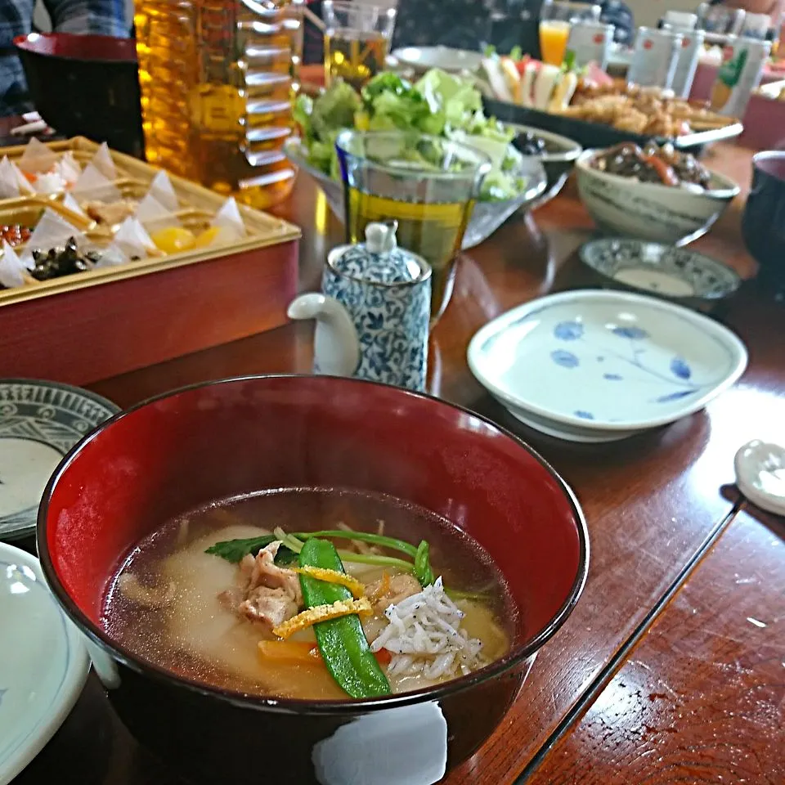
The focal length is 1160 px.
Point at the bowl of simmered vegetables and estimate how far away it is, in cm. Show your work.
Pixel: (651, 193)
Endpoints: (579, 180), (728, 204)
Span in the image = sqrt((728 - 579)^2 + (204 - 180)^2) = 151 px
Real span ≈ 11.8 cm
Depth = focal length * real span / span in the image = 1160 * 11.8 / 151 = 90.6 cm
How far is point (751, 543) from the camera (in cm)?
60.1
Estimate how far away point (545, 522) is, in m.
0.50
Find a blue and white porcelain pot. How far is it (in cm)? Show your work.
Pixel: (372, 311)
Endpoints: (370, 223), (374, 380)
Span in the image = sqrt((374 - 370)^2 + (380 - 223)^2) = 157 px
Real span ≈ 8.6 cm
Depth = focal length * real span / span in the image = 1160 * 8.6 / 157 = 63.5 cm
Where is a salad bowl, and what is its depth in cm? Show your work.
Pixel: (480, 213)
Endpoints: (286, 156), (534, 203)
Span in the image = sqrt((534 - 286)^2 + (203 - 156)^2) = 252 px
Real span ≈ 18.2 cm
Depth = focal length * real span / span in the image = 1160 * 18.2 / 252 = 83.8 cm
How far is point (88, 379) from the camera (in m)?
0.65
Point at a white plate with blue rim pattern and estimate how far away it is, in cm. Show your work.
Pixel: (605, 363)
Endpoints: (470, 363), (745, 363)
Span in the image = 745 - 470 = 275 px
Real span ≈ 17.3 cm
Depth = focal length * real span / span in the image = 1160 * 17.3 / 275 = 73.0 cm
